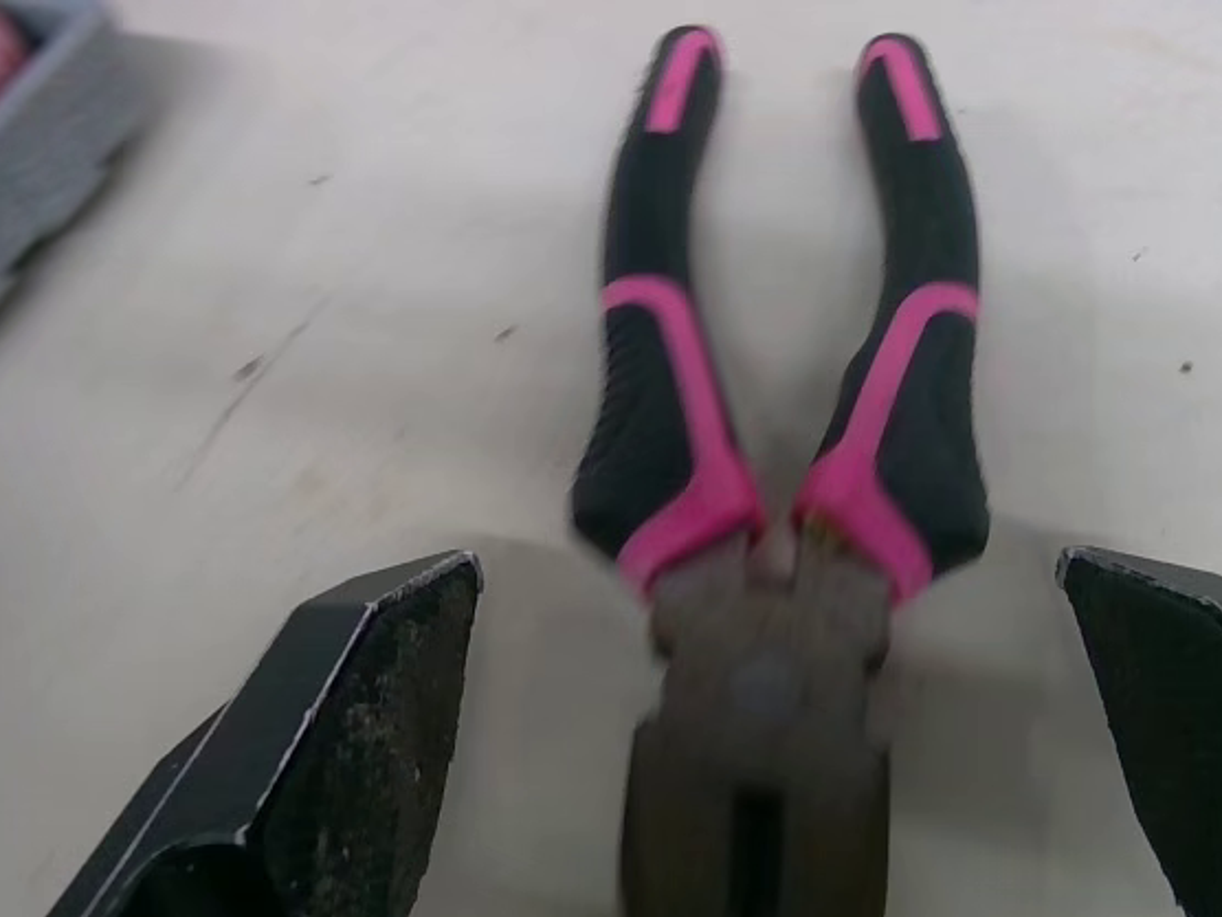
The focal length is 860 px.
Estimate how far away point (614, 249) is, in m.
0.12
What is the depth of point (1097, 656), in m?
0.10
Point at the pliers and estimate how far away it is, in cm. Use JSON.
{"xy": [757, 814], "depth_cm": 7.9}
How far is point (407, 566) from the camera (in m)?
0.10
